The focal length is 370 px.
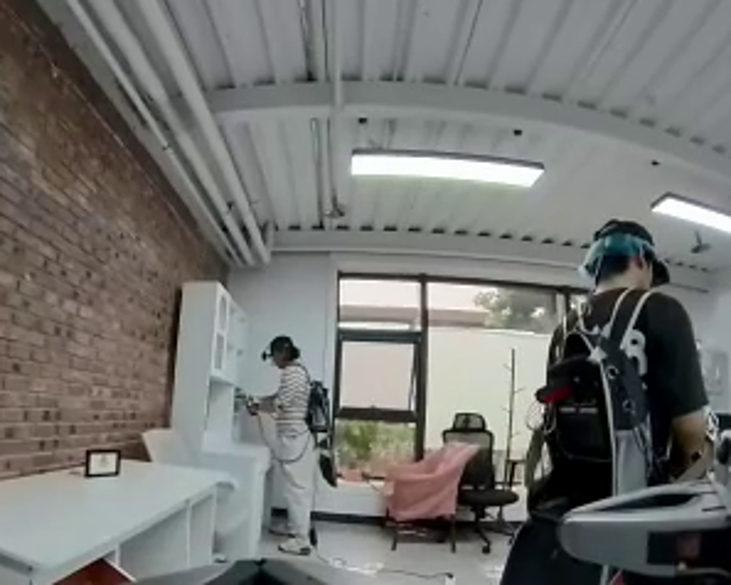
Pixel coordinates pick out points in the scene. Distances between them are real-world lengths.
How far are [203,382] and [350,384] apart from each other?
6.224ft

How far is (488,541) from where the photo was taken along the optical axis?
8.618 ft

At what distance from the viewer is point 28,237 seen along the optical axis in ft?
3.254

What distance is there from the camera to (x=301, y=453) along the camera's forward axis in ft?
7.982

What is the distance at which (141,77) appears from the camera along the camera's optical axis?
56.20 inches

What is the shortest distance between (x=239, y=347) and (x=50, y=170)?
2.123 m

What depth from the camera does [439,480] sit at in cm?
272.1

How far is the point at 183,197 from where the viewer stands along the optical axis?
2489 millimetres

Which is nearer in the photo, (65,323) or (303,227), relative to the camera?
(65,323)

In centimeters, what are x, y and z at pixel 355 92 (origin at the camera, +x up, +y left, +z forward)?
(112.4, 1.3, 209.3)

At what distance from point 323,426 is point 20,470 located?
2.024m

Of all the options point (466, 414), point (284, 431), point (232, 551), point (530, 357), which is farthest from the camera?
point (530, 357)

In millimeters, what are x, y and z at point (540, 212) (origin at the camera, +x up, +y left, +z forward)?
(768, -1619, 3573)

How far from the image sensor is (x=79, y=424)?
3.951 feet

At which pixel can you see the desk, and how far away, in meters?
(60,517), 0.585 meters

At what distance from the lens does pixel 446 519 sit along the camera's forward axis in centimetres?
308.5

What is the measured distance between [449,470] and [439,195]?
226.9cm

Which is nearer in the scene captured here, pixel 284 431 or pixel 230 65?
pixel 230 65
